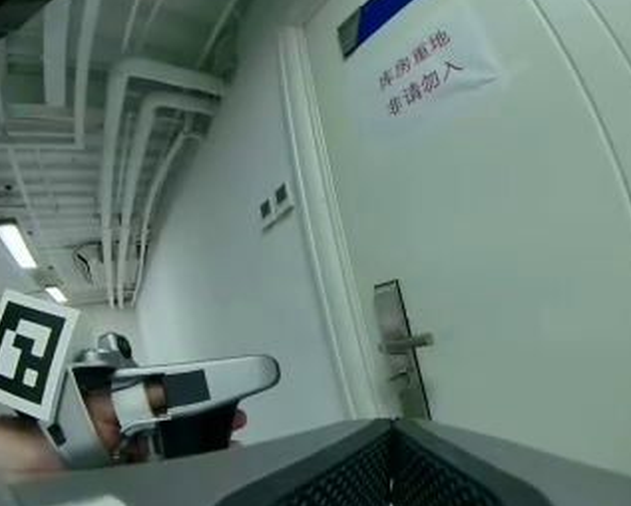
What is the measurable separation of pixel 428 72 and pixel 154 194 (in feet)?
6.81

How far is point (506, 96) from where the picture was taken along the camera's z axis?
390mm

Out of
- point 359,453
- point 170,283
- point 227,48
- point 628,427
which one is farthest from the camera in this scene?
point 170,283

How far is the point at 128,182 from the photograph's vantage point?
189.8 cm

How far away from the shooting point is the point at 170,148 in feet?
5.54

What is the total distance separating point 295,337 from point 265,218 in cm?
40.3

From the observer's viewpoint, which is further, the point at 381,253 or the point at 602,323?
the point at 381,253

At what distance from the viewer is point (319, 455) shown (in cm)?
7.8

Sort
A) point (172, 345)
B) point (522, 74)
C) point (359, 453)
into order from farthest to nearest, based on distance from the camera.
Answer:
point (172, 345), point (522, 74), point (359, 453)

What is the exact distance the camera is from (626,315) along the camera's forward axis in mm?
256

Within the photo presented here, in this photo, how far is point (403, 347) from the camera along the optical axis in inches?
20.54

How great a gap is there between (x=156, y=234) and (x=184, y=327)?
3.929 feet

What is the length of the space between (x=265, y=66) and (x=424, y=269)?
977 millimetres

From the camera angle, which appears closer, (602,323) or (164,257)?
(602,323)

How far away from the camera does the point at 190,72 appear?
1.25m

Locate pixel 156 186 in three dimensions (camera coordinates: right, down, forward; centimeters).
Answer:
(-107.4, -44.4, 198.4)

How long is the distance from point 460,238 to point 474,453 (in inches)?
18.26

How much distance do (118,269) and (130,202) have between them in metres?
1.74

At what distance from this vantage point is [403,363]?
0.58 metres

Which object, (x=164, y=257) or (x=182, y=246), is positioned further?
(x=164, y=257)

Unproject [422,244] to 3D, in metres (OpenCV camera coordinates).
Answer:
(0.201, -0.019, 0.541)

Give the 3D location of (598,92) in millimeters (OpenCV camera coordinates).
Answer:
(374, -238, 273)

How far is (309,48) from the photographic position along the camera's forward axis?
0.84m
